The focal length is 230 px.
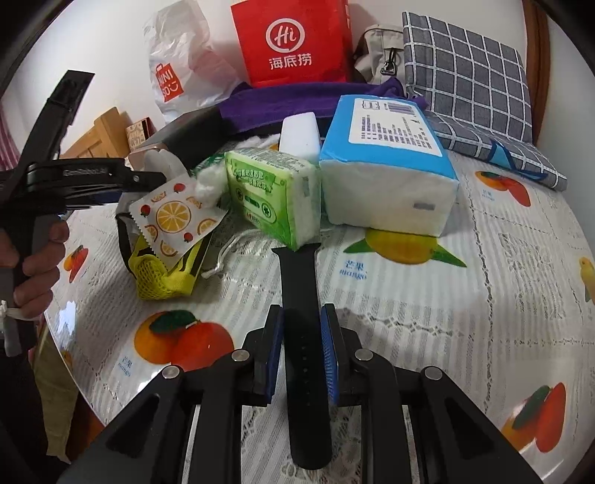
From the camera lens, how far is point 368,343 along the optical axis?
0.367 feet

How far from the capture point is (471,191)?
175 mm

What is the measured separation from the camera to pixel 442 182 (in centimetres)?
11.3

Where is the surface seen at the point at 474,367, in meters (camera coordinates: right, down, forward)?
(0.097, 0.064, 0.090)

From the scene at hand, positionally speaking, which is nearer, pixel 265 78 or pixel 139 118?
pixel 265 78

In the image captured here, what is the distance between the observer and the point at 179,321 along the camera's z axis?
5.20 inches

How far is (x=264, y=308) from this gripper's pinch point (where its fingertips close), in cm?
2.4

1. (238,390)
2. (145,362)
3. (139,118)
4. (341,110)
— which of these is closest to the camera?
(238,390)

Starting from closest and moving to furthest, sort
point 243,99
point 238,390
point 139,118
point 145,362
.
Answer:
point 238,390 → point 145,362 → point 243,99 → point 139,118

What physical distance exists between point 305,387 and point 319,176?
11.3cm

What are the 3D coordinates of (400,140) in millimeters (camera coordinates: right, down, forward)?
(66, -76, 131)

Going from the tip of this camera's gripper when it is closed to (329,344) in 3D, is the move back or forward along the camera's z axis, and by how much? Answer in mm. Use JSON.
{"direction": "back", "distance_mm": 43}

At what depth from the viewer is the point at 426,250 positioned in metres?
0.14

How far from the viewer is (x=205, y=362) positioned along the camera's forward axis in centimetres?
11.4

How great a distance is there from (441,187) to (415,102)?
19.6 cm

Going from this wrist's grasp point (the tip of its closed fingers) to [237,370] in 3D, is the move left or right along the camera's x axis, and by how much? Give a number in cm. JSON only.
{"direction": "left", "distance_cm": 2.3}

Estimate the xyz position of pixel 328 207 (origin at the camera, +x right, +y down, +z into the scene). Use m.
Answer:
(0.018, -0.031, 0.154)

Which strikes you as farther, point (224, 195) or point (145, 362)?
point (224, 195)

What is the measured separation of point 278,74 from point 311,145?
40.4cm

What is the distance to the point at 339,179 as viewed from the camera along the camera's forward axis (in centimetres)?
13.4

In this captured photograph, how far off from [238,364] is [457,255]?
152mm

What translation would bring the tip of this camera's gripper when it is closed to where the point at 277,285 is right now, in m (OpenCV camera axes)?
(-0.017, -0.016, 0.012)

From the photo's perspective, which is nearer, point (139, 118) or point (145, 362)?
point (145, 362)

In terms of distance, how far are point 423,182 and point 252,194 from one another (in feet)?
0.35

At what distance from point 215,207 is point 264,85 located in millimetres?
437

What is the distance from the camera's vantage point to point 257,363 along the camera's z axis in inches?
2.87

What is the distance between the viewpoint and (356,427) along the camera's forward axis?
8.5 cm
